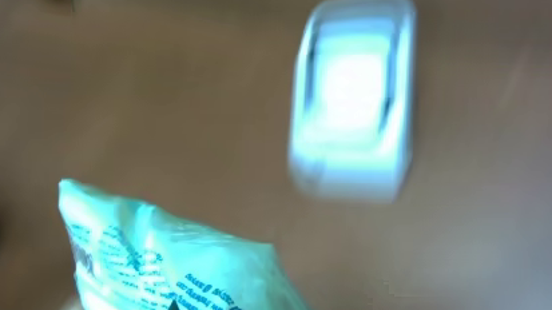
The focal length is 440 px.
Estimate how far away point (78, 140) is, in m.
0.575
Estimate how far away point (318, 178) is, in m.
0.382
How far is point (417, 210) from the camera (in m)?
0.368
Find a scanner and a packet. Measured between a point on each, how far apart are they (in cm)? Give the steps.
Scanner: at (352, 95), depth ≈ 34.7 cm
Packet: at (175, 281), depth ≈ 9.8 cm
Offset in the image plane ≈ 13.3 cm
Depth offset = 34.7 − 9.8 = 24.9 cm
Distance = √(offset in the image plane² + depth offset²) = √(13.3² + 24.9²) = 28.2 cm
